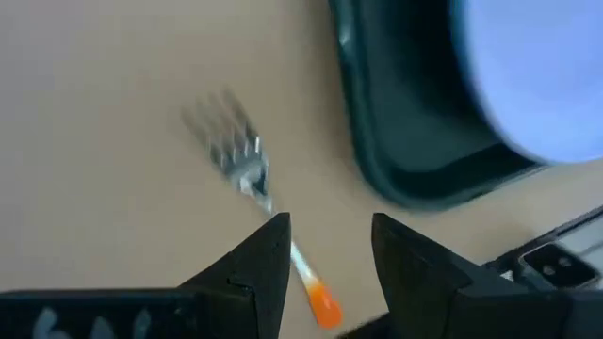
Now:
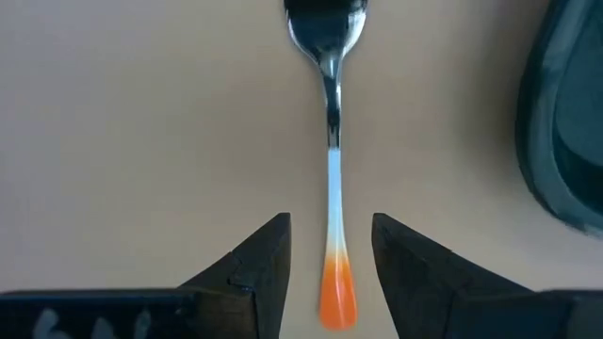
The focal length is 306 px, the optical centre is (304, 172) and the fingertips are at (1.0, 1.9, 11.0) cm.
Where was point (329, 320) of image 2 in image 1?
[324, 323]
